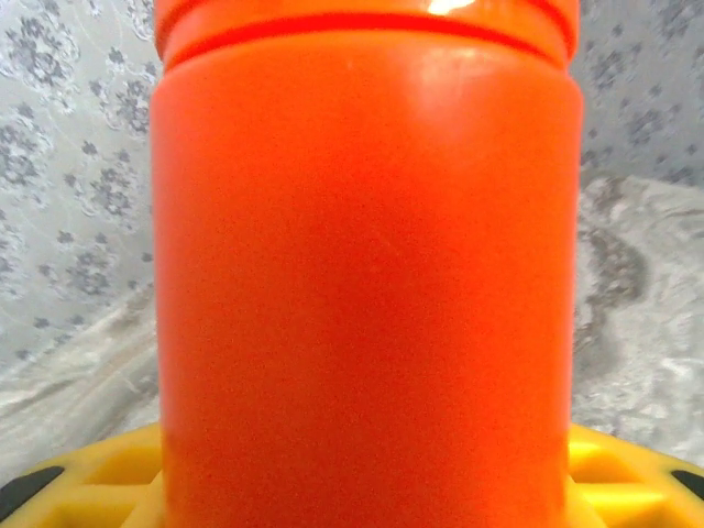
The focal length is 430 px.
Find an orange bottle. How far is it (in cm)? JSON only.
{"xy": [367, 158], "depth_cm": 4.4}
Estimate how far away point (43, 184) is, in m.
0.377
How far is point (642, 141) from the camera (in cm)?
55.8
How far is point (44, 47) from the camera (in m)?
0.349
